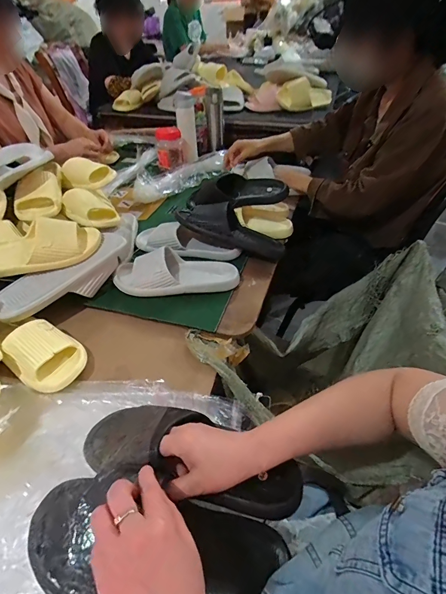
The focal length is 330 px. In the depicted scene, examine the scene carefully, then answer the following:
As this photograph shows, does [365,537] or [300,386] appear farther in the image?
[300,386]

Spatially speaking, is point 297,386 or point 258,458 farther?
point 297,386

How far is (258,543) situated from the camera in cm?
37.7

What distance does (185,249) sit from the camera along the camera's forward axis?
30.50 inches

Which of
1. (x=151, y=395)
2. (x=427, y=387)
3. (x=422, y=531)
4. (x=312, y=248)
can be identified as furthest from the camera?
(x=312, y=248)

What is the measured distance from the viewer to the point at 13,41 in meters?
1.07

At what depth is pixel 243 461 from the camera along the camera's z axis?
357mm

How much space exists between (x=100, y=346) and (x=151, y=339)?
0.305 feet

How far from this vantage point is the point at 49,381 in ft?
1.75

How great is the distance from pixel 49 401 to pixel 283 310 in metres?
1.17

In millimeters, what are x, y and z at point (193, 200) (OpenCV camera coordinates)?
(-80, -266, 909)

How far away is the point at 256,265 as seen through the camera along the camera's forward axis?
0.76 meters

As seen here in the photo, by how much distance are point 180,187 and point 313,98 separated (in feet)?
2.42

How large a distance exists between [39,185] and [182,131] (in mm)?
607

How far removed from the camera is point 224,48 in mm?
2360

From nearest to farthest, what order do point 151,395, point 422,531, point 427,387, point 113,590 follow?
point 422,531, point 113,590, point 427,387, point 151,395

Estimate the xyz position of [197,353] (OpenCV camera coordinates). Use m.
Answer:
(-0.046, 0.100, 0.578)

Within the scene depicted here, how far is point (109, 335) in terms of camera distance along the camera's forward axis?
619mm

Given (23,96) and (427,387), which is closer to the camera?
(427,387)

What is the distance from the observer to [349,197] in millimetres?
922

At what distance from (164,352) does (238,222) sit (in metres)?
0.40

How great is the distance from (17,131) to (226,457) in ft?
4.38

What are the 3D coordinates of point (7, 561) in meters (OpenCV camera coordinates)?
(-0.238, 0.292, 0.364)
